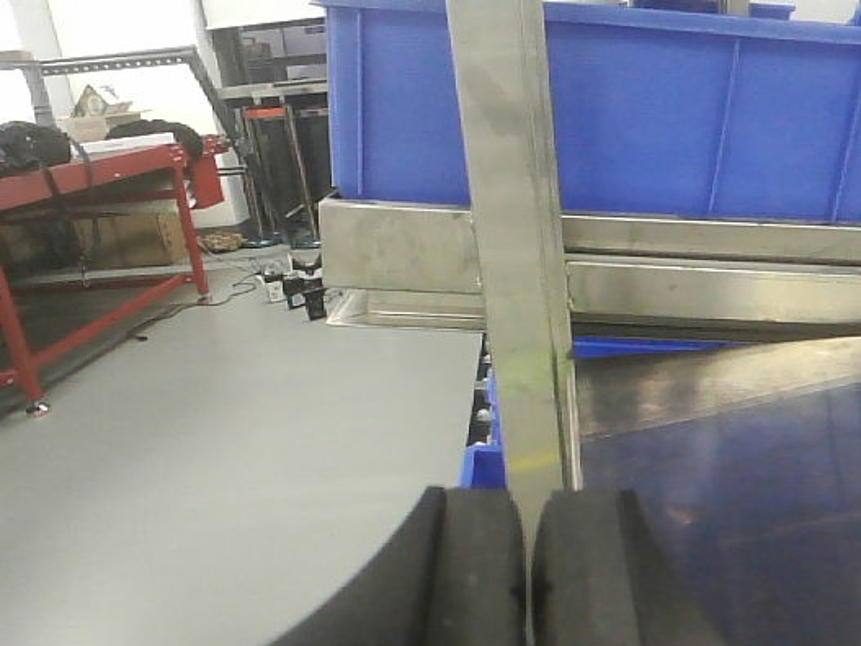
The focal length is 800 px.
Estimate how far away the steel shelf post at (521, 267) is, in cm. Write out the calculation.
True span ≈ 6.1 cm
Opposite edges: (481, 272), (564, 262)
Span in the image = √((564 − 481)² + (272 − 262)²) = 84 px
Distance from the camera = focal length × true span ÷ span in the image = 800 × 6.1 ÷ 84 = 58.1 cm
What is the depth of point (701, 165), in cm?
64.8
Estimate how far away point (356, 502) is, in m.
1.855
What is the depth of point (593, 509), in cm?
10.5
